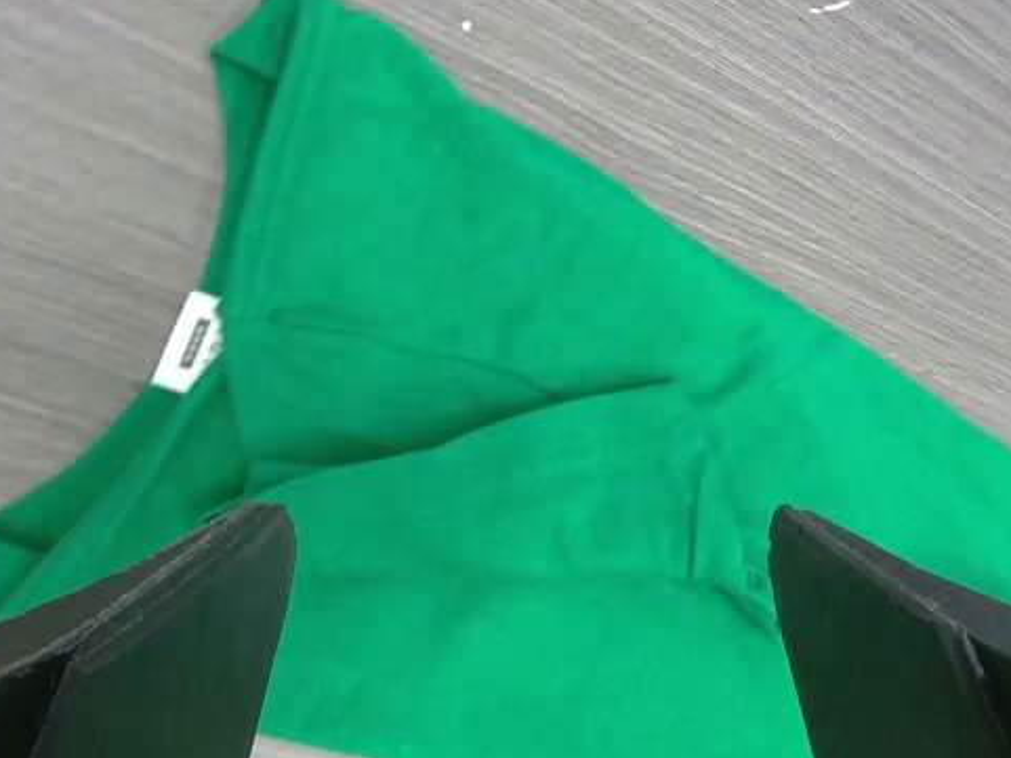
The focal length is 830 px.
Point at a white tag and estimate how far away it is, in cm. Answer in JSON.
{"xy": [194, 347], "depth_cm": 24.8}
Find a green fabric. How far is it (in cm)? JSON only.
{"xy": [530, 420], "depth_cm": 28.5}
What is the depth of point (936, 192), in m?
0.360
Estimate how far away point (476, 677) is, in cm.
28.1
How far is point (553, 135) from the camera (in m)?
0.292
